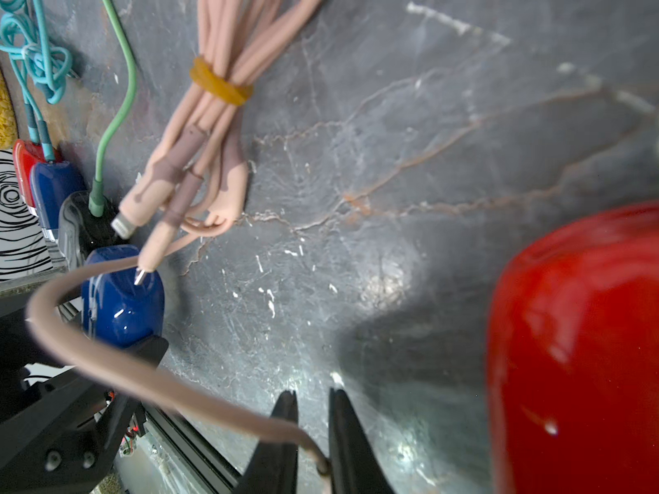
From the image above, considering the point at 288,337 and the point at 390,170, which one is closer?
the point at 390,170

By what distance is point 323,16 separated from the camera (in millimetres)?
76

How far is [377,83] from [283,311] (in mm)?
85

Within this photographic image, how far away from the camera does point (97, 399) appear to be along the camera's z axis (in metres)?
0.135

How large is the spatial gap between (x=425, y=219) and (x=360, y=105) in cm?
3.4

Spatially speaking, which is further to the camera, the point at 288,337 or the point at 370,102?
the point at 288,337

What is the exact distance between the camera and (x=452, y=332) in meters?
0.078

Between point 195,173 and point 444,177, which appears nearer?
point 444,177

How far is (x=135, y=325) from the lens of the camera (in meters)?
0.140

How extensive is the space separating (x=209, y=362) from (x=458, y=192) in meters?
0.174

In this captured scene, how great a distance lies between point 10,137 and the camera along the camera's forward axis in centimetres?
36.3

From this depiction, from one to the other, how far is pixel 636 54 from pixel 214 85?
90mm

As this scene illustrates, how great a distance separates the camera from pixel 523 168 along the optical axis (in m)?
0.061

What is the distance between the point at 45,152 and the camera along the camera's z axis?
0.229 meters

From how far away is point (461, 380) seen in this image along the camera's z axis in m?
0.080

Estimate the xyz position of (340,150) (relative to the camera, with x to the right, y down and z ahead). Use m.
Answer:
(0.003, -0.027, 0.084)

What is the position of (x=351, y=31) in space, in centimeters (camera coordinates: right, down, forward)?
(0.6, -5.3, 7.3)

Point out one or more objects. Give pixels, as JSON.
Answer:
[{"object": "limp pink cable", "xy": [182, 395]}]
